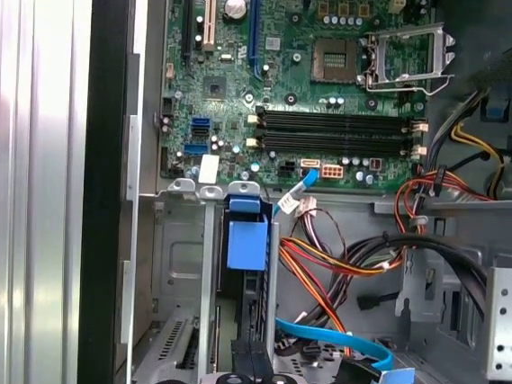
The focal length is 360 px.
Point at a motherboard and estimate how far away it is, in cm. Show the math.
Position in the image: (266, 93)
Opposite edges: (164, 88), (425, 96)
Apparent size = sqrt((425 - 164)^2 + (96 - 88)^2) = 261 px
Real size ≈ 24.0 cm
Distance = focal length * real size / apparent size = 360 * 24.0 / 261 = 33.1 cm
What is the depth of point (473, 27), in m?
0.276
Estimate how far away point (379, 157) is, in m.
0.327
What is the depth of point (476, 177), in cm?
33.6
